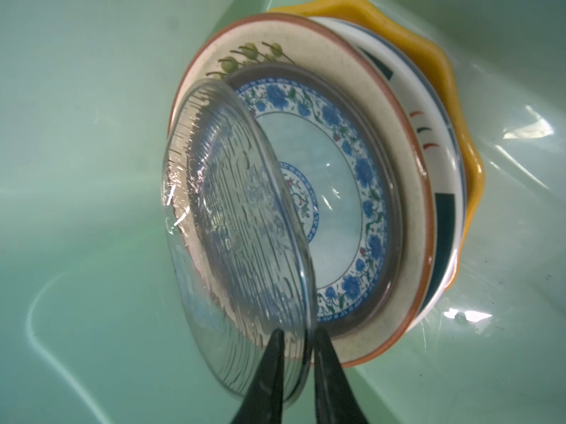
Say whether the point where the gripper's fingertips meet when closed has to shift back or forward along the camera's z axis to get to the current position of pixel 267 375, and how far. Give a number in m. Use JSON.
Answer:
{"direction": "back", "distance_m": 0.026}

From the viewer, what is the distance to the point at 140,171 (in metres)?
0.192

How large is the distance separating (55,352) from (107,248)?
6.1cm

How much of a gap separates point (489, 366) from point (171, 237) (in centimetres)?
21.8

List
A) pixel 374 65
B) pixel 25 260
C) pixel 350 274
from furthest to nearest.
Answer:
pixel 25 260 > pixel 350 274 > pixel 374 65

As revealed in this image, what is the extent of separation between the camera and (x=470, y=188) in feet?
0.318

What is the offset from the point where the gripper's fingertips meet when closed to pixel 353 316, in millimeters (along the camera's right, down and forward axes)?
(33, 1, 26)

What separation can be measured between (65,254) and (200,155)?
0.360 feet

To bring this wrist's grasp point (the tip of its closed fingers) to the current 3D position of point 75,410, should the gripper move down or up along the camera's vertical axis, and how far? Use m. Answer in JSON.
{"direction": "down", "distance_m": 0.043}

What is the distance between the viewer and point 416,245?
3.59 inches

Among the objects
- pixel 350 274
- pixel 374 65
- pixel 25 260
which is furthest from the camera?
pixel 25 260

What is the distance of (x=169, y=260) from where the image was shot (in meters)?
0.186

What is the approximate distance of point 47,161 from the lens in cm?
15.1

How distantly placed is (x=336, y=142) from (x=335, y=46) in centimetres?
3.5

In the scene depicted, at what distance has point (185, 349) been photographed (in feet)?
0.512

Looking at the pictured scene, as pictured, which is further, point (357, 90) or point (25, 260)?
point (25, 260)

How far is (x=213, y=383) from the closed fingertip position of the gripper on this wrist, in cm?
8.9

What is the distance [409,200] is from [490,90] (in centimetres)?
6.9

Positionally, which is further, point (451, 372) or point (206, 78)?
point (451, 372)

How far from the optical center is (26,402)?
119 mm

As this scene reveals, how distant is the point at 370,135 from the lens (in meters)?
0.090

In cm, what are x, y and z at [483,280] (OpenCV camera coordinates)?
(11.3, 3.6, 13.0)

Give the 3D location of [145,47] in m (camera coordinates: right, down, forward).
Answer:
(-0.079, -0.089, 0.137)

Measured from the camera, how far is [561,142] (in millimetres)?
95

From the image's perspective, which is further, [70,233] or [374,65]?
[70,233]

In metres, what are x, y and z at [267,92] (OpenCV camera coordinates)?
(-0.007, -0.055, 0.115)

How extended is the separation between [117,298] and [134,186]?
8.0 centimetres
